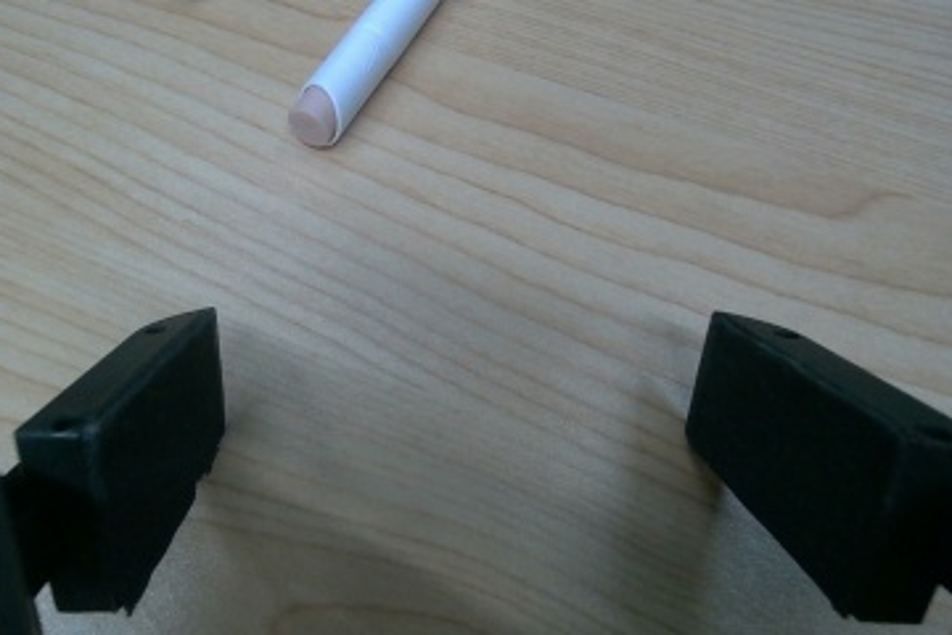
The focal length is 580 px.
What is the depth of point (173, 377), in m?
0.07
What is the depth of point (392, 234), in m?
0.12
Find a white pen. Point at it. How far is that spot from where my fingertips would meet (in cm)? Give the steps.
Where the fingertips would meet: pixel (443, 350), depth ≈ 11.2 cm
White pen: pixel (350, 72), depth ≈ 12.6 cm
Ahead = object depth - fingertip depth = 12.6 - 11.2 = 1.4 cm
Right of the fingertips ≈ -1.9 cm
Down from the fingertips ≈ -6.0 cm
Straight-line distance = sqrt(ahead^2 + right^2 + down^2) = sqrt(1.4^2 + (-1.9)^2 + (-6.0)^2) = 6.4 cm
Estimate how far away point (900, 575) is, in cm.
6.1
